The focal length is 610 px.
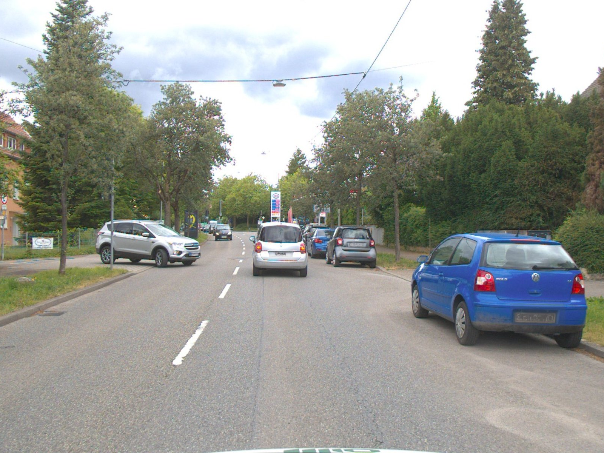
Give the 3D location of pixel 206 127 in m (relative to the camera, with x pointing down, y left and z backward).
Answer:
(-6.30, 6.36, -40.39)

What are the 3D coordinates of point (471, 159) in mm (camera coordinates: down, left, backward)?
(-2585, -6919, -24842)

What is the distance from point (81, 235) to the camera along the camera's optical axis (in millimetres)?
31481

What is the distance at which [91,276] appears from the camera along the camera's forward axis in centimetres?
1672

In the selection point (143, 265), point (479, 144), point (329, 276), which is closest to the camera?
point (329, 276)

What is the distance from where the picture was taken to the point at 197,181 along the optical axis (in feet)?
158

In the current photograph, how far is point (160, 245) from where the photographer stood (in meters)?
23.5

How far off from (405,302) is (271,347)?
572 centimetres

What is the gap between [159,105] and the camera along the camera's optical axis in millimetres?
40015

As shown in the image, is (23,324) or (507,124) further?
(507,124)

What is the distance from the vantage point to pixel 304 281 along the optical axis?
1655cm

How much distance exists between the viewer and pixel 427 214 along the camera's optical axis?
31641 millimetres

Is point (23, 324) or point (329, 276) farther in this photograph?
point (329, 276)

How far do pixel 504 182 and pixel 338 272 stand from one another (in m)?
7.64

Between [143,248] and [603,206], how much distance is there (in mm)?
16015

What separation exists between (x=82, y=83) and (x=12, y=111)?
4.10 metres

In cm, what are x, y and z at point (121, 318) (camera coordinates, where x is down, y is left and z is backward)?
(148, 304, -1026)

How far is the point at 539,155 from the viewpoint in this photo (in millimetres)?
22401

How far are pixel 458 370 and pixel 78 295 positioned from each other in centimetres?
974

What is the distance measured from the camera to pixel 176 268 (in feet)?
70.5

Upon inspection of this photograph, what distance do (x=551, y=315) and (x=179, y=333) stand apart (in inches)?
194

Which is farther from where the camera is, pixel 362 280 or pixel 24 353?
pixel 362 280

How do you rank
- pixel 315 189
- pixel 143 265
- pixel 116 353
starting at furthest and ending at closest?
pixel 315 189
pixel 143 265
pixel 116 353
